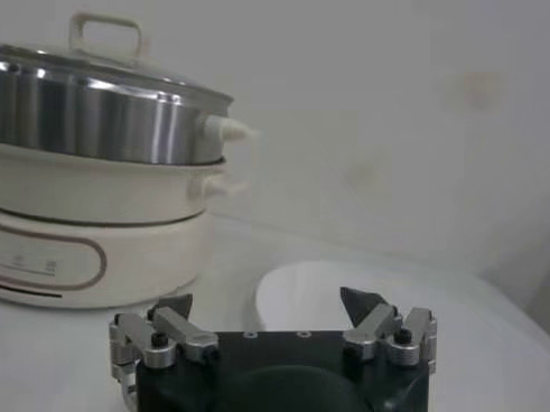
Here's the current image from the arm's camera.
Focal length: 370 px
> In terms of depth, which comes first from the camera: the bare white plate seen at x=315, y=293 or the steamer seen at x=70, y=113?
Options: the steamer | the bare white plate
the steamer
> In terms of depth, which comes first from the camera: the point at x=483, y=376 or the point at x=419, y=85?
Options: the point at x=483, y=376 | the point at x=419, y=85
the point at x=483, y=376
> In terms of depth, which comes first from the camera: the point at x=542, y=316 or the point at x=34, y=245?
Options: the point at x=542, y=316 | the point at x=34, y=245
the point at x=34, y=245
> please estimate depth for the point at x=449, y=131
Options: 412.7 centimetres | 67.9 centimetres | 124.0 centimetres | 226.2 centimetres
67.9 centimetres
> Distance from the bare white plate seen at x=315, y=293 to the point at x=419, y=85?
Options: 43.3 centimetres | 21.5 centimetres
43.3 centimetres
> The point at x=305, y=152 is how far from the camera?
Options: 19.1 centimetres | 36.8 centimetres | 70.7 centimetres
70.7 centimetres
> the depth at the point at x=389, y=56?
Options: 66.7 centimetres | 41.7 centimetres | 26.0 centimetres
66.7 centimetres
